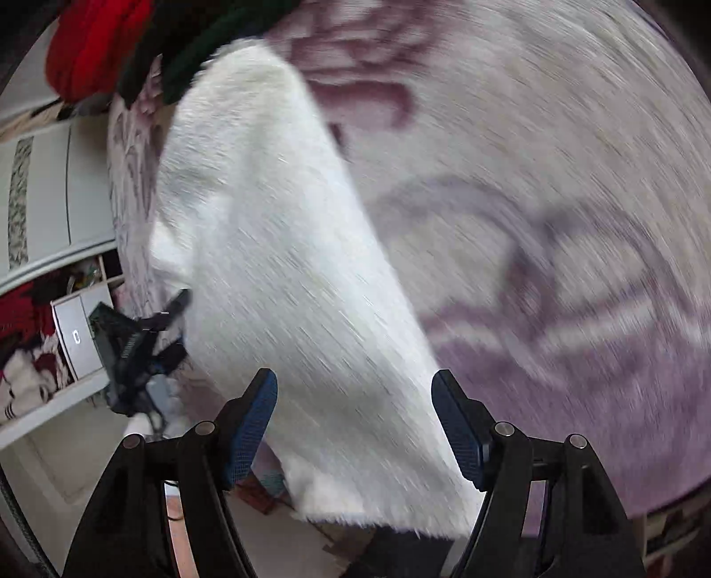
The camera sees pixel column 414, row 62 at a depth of 151 mm.
